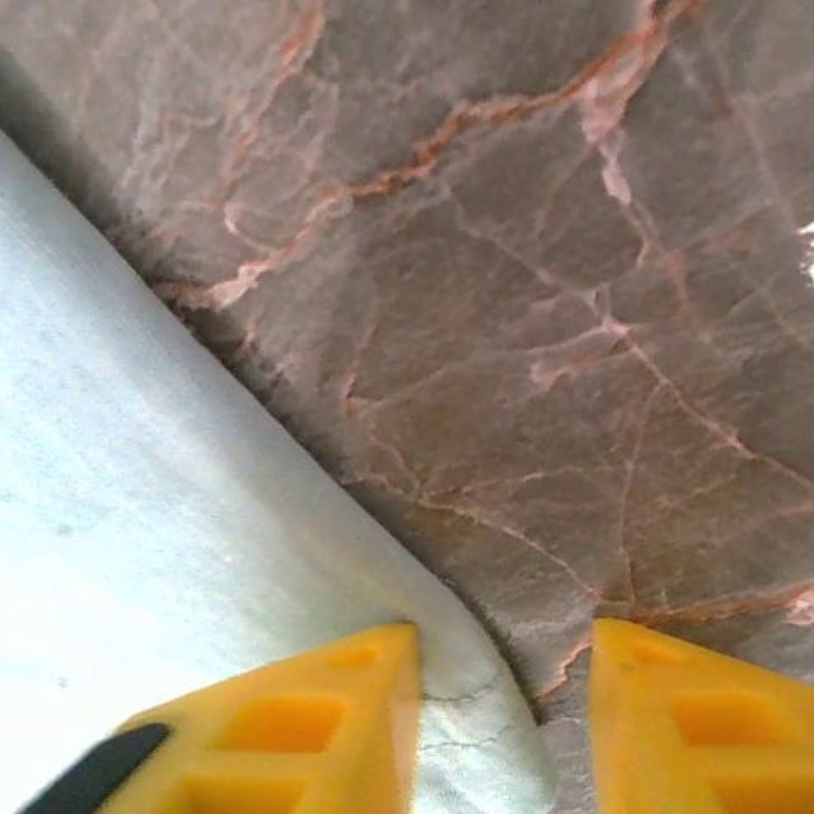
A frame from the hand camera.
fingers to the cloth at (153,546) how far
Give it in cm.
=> Roughly 4.9 centimetres
